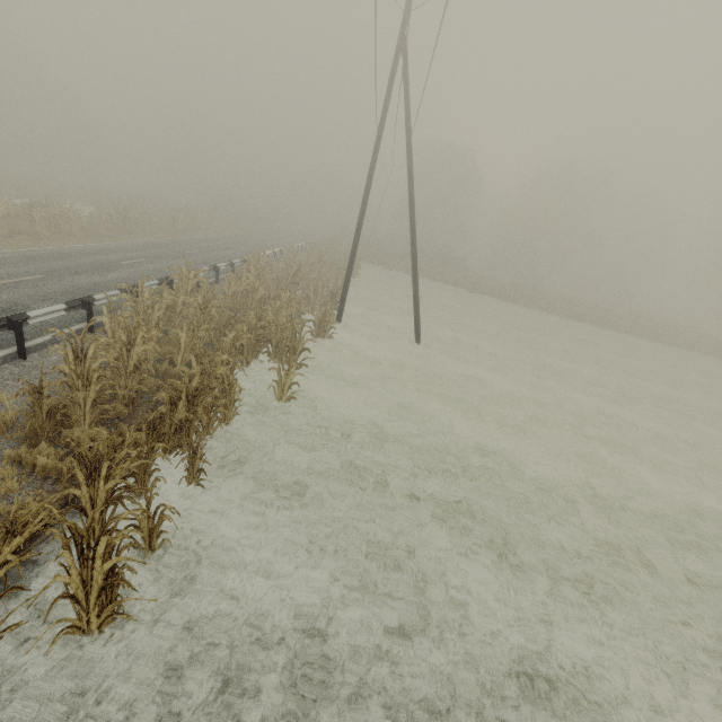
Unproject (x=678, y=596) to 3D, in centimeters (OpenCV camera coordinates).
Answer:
(580, 430, 659)

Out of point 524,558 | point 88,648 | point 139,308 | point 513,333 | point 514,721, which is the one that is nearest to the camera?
point 88,648

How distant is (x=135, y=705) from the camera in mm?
3617

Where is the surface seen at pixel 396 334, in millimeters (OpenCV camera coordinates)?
(1840, -1372, 18688)

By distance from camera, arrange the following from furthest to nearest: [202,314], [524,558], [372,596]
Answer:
[202,314], [524,558], [372,596]

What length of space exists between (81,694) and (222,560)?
6.11 feet

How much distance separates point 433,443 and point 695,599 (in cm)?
556

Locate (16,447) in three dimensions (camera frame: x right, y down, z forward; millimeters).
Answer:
(-5117, 1281, 5359)

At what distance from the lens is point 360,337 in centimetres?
1669

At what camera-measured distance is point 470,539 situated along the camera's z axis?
6.72 meters

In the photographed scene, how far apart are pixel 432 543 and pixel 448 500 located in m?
1.32

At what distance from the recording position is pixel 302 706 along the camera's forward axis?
3914 millimetres

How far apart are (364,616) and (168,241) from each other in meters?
26.1

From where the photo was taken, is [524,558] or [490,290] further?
[490,290]

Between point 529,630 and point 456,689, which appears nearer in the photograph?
point 456,689

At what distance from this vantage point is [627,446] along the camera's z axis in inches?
473

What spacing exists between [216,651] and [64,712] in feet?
4.48

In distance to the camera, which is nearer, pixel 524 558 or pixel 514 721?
pixel 514 721
